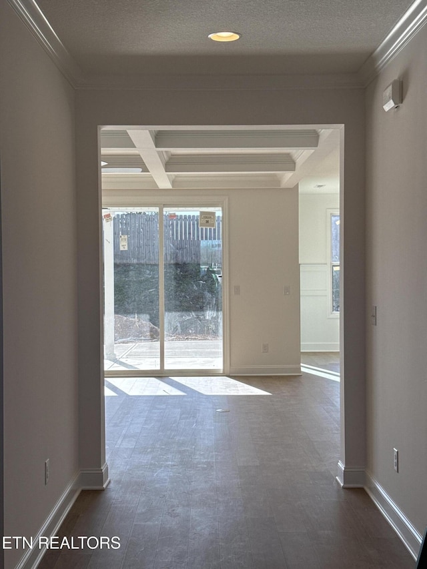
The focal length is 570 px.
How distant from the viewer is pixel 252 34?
118 inches

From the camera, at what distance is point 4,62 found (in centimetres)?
238

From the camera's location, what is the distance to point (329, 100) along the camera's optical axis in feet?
12.2

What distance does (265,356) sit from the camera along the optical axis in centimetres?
769

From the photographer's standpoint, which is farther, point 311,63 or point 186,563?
point 311,63

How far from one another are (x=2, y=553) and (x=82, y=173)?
2298 millimetres

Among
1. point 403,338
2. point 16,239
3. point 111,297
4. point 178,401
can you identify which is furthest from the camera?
point 111,297

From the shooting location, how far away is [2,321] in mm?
2281

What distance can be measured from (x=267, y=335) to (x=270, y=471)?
3.75m

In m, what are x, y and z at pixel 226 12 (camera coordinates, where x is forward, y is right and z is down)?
(2.73, 0.06, -1.31)

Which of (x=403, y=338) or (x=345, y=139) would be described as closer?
(x=403, y=338)

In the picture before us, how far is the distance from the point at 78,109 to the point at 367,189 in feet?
6.35

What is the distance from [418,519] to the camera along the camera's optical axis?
2.75 m

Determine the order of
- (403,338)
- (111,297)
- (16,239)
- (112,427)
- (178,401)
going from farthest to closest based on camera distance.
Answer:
(111,297), (178,401), (112,427), (403,338), (16,239)

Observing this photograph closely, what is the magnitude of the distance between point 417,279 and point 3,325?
1.90 metres

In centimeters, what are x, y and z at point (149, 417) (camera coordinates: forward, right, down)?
(551, -62, 129)

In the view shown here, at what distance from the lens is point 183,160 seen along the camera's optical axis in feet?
20.6

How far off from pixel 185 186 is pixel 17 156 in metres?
4.95

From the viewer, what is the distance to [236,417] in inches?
216

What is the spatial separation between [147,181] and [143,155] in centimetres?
207

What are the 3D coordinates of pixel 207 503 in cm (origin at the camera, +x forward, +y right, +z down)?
(344, -4, 133)

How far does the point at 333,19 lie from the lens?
2.83m

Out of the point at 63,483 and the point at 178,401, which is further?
the point at 178,401
